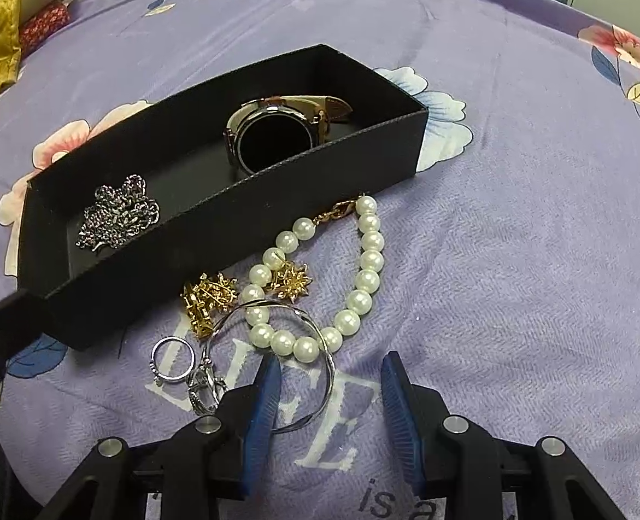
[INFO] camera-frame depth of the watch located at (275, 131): 15.2 centimeters.
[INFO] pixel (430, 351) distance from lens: 11.9 centimeters.
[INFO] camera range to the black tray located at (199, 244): 12.5 centimeters.
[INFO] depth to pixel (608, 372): 10.1 centimeters.
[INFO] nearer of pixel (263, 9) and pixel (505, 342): Pixel (505, 342).
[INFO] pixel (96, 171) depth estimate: 15.8 centimeters.
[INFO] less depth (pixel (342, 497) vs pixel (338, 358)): Pixel (342, 497).
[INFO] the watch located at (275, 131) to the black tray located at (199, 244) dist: 6.6 centimeters.
